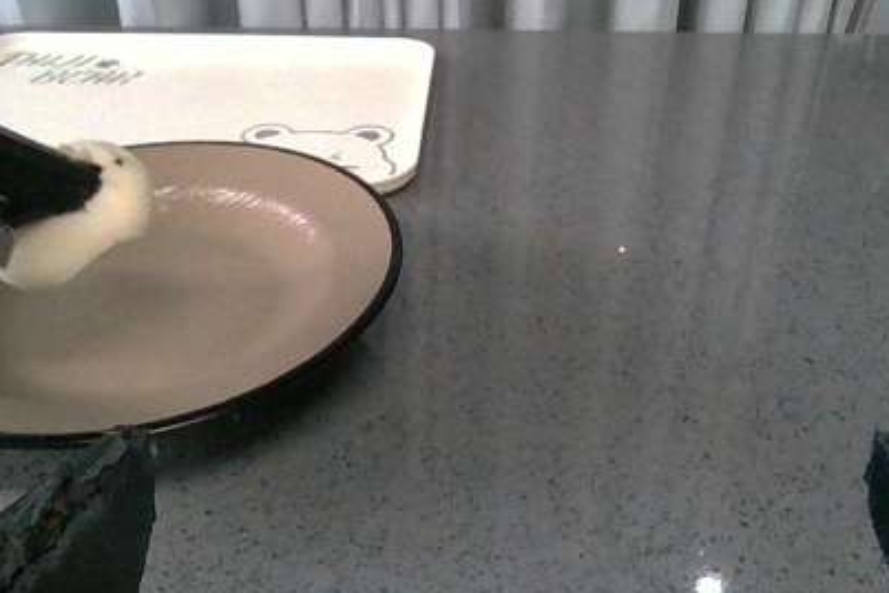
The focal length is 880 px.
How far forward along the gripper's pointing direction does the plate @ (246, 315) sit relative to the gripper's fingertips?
Around 23.8 cm
